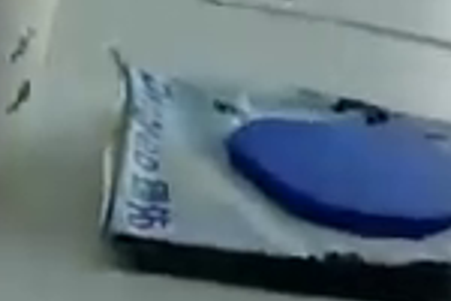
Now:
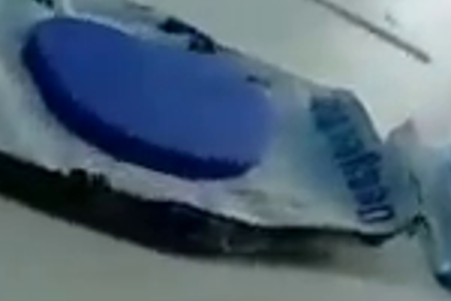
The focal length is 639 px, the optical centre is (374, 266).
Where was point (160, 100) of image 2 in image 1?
[368, 175]
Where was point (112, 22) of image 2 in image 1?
[292, 114]
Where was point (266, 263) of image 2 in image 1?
out of view
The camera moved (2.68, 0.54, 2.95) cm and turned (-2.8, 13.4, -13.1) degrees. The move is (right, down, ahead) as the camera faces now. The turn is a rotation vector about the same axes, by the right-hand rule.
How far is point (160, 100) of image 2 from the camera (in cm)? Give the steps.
Match in image 1: (368, 175)
Lens distortion: too large to triangulate
Depth ≈ 22.2 cm
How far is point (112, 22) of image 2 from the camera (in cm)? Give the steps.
Match in image 1: (292, 114)
Lens distortion: too large to triangulate
Depth ≈ 24.1 cm
